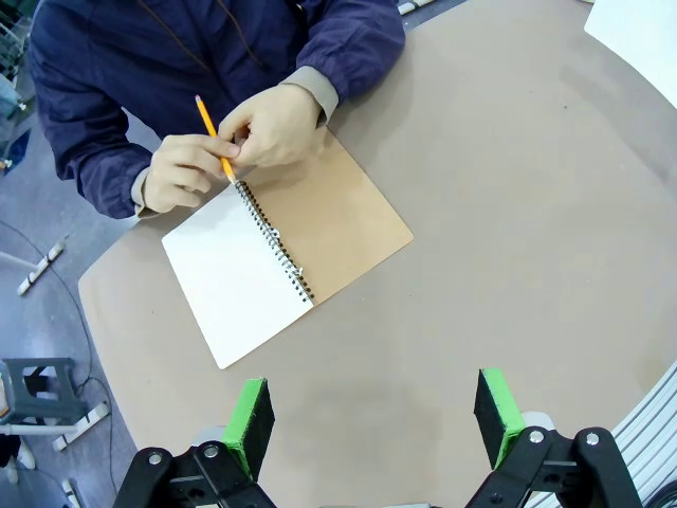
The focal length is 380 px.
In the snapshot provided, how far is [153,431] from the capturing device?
0.443 metres

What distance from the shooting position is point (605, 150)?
1.317 ft

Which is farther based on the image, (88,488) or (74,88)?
(88,488)

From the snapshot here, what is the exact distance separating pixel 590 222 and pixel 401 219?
235 mm

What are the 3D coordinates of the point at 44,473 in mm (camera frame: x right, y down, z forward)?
(-1638, 1204, 1431)

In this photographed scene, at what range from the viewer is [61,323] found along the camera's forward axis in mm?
1590

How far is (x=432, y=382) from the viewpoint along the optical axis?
386 mm

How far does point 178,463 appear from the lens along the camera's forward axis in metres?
0.089

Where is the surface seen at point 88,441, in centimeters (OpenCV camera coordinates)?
(-119.5, 87.9, 141.1)

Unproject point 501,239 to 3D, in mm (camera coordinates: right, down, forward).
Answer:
(188, -22, 408)

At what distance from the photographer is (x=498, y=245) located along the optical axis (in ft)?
1.336

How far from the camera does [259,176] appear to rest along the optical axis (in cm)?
50.2

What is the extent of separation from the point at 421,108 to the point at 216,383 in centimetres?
44.2

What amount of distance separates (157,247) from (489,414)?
51.2 centimetres

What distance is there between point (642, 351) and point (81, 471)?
2151 mm

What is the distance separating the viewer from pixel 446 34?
19.80 inches

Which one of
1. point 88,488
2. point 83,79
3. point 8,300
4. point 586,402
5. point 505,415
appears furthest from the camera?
point 8,300

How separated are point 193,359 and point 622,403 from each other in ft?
1.724

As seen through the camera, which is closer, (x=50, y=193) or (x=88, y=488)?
(x=88, y=488)

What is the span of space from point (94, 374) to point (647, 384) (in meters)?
1.915

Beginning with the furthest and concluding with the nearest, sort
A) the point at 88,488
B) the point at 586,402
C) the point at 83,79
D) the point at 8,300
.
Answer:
1. the point at 8,300
2. the point at 88,488
3. the point at 83,79
4. the point at 586,402

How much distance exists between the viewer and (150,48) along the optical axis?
1.359ft
